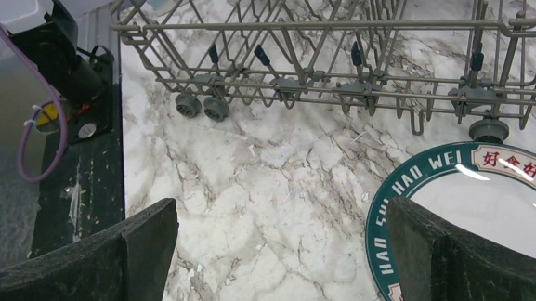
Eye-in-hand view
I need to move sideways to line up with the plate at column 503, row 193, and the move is 205 mm to the right.
